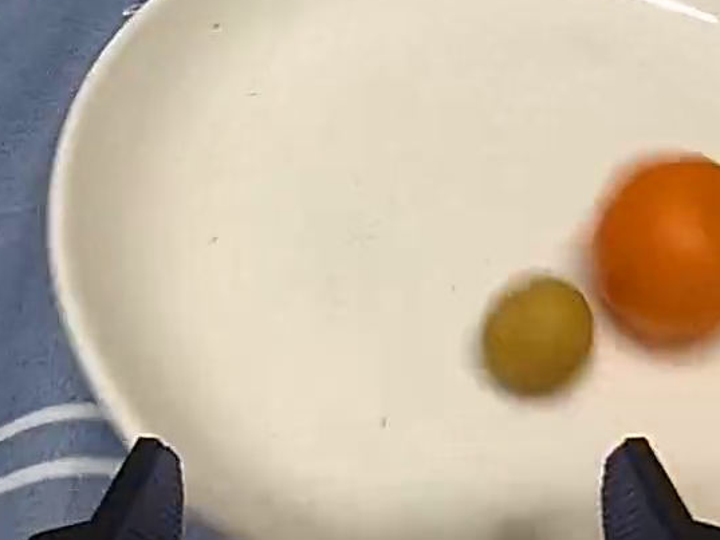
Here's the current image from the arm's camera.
Question: Which is the shorter object by length in real life, the small green fruit at <536, 332> or the white plate at <292, 118>?
1. the small green fruit 2. the white plate
Answer: 1

Question: Which way, left or right, should the white plate at <292, 118> be dragged across the image to reach the small green fruit at <536, 332>?
1. left 2. right
Answer: 2

Question: If the robot picked up the white plate at <292, 118>, which way would it have to carry it in the image to reach the small green fruit at <536, 332>, down or up?
1. down 2. up
Answer: 1

